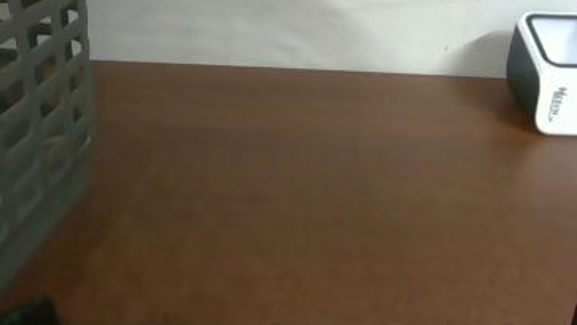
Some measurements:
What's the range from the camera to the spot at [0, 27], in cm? Roughly 25.9 cm.
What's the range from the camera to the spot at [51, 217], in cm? Roughly 36.0 cm.
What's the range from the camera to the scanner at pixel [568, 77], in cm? Roughly 46.2 cm.
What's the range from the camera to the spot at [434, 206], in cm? Roughly 39.2 cm.
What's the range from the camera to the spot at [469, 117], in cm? Roughly 51.1 cm.
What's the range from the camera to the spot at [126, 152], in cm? Roughly 46.0 cm.
